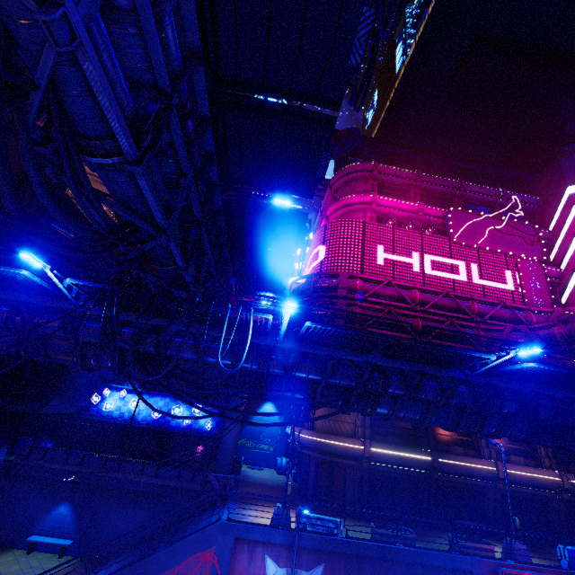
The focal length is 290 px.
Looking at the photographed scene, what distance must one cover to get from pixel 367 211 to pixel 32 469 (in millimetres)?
33984

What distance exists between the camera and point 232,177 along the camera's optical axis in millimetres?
12805

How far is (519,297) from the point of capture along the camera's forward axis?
86.7 ft

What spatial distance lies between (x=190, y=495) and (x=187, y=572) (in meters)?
6.65

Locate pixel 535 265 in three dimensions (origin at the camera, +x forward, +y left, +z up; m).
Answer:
(28.08, -24.26, 2.15)

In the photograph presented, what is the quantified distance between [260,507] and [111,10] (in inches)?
913

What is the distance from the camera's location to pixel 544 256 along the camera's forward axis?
28547mm

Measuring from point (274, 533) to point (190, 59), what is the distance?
63.3 feet

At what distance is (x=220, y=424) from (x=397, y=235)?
2449 centimetres

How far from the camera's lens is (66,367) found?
22328mm

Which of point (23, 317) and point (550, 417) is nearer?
point (23, 317)

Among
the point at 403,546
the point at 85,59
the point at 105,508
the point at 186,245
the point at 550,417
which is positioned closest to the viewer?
the point at 85,59

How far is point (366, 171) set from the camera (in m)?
32.2

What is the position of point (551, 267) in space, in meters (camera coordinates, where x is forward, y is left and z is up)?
(29.31, -26.89, 2.06)

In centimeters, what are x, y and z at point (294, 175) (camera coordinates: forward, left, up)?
(1233, -29, 480)

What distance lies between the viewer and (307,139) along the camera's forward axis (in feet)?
34.9

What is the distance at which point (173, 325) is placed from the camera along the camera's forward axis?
10.7 metres

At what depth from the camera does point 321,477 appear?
22.2 metres

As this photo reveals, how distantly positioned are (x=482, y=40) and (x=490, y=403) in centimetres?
5815

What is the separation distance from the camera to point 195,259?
15.7 m

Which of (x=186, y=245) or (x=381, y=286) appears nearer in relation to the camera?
(x=186, y=245)

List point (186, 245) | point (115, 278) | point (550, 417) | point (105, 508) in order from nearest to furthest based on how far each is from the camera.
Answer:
point (186, 245)
point (550, 417)
point (105, 508)
point (115, 278)

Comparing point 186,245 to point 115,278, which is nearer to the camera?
point 186,245
